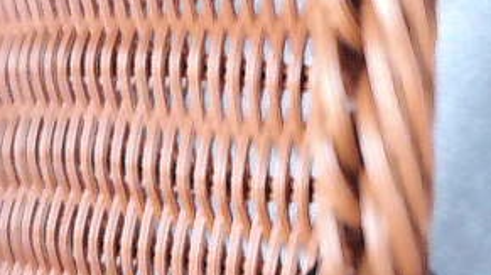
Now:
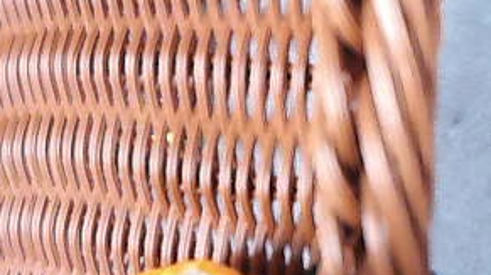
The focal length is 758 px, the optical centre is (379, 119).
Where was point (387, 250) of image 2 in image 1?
moved
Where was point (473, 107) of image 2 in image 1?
hidden
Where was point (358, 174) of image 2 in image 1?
moved
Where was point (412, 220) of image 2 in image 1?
moved
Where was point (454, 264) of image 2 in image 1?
out of view
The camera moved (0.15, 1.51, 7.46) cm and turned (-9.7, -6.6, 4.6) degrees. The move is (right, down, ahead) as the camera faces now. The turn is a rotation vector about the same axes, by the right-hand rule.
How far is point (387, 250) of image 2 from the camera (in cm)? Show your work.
In image 1: it moved, so can't triangulate
Estimated depth ≈ 9.0 cm
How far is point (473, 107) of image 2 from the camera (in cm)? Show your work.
In image 1: hidden, so can't triangulate
Estimated depth ≈ 41.3 cm
